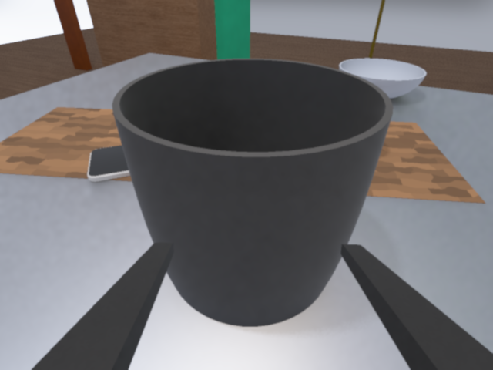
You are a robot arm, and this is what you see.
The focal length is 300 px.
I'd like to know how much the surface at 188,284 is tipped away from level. 83°
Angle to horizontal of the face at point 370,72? 52°
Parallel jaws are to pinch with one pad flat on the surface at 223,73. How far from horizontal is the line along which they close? 0°
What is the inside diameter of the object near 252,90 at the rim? 16.3 centimeters
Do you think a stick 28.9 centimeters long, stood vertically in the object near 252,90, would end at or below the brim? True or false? false
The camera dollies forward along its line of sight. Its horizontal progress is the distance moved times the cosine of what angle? 36°
